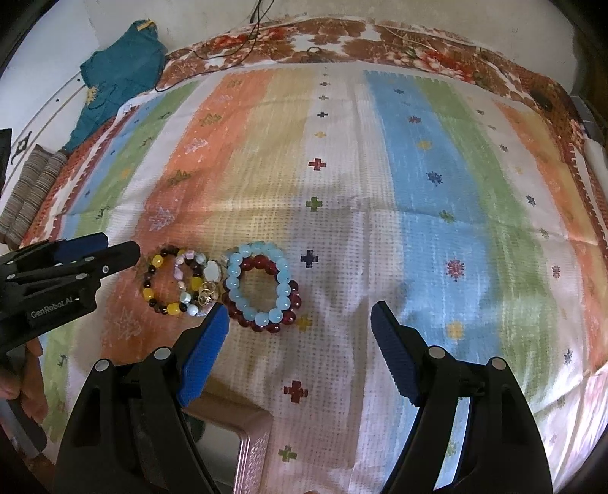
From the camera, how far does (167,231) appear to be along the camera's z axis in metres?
0.244

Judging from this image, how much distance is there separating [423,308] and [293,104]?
1.130 ft

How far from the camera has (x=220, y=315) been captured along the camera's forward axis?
10.9 cm

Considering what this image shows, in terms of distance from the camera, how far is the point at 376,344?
0.561 feet

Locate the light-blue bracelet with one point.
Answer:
(258, 285)

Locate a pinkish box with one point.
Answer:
(247, 448)

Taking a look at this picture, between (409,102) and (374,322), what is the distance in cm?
39.2

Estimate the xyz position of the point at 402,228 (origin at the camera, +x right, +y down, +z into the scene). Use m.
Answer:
(0.096, -0.020, 0.213)

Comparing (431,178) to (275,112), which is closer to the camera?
(431,178)

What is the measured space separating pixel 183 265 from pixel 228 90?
1.247 ft

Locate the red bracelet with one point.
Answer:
[265,323]

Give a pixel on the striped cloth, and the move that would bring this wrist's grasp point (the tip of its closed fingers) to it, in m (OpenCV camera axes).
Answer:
(418, 189), offset (0.127, -0.102, 0.104)

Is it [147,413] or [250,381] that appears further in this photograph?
[250,381]

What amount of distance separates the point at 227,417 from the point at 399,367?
0.108 meters

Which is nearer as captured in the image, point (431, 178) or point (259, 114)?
point (431, 178)

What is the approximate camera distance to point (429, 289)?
0.187 meters

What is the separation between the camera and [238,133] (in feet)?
1.011

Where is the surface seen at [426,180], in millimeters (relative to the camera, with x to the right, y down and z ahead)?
(144, -81, 239)

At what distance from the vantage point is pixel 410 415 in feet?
0.454

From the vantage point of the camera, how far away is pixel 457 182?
236 mm

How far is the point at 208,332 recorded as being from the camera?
9.2cm
